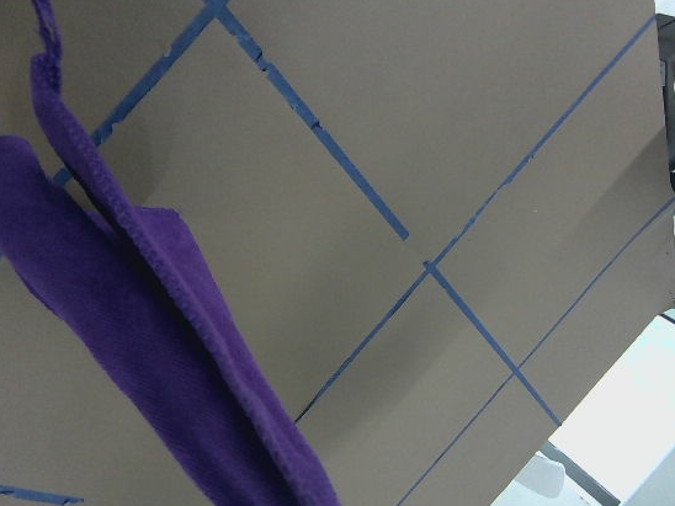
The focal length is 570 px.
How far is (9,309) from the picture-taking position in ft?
1.292

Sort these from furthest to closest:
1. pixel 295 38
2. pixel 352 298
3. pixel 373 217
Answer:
pixel 352 298 > pixel 373 217 > pixel 295 38

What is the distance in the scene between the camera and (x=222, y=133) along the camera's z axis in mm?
428

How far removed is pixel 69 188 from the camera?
37.9 cm

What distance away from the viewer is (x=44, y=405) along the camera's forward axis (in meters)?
0.450

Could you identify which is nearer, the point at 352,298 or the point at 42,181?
the point at 42,181

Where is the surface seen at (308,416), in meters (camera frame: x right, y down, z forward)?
(-0.035, 0.197, 0.684)

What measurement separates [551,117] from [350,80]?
30.9cm

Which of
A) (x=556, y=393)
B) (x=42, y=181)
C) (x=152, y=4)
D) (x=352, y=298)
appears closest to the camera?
(x=42, y=181)

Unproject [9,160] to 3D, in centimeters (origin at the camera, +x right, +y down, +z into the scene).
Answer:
(-16.2, -4.6, 27.9)

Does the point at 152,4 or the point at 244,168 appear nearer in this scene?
the point at 152,4

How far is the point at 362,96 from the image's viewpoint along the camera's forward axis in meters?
0.491

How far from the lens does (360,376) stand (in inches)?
27.80

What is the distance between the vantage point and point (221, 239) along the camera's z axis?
1.559 ft

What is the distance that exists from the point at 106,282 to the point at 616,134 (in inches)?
29.14

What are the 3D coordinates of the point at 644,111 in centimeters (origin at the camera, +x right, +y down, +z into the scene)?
(42.2, -19.5, 80.2)

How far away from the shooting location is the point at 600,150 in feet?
2.565

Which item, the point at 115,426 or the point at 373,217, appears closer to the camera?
the point at 115,426

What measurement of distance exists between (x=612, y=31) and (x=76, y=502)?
2.461 ft

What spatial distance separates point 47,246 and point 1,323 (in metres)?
0.176

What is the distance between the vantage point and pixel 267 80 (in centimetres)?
42.9

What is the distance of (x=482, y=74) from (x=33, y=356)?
47.0cm

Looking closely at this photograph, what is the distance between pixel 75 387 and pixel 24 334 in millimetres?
73
